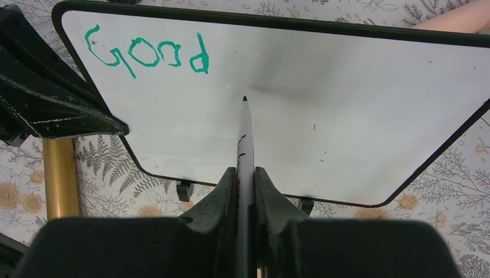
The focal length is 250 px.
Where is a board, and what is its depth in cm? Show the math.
Position in the image: (346, 116)
Edge pixels: (99, 93), (470, 125)
Size in pixels = √((470 − 99)² + (125 − 93)²) = 372 px
Physical size ≈ 29.3 cm
Depth = focal length × physical size / size in pixels = 250 × 29.3 / 372 = 19.7 cm
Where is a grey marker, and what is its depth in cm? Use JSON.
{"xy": [242, 151], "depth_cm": 14.0}
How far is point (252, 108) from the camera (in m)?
0.201
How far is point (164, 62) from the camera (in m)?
0.179
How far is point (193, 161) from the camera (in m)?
0.278
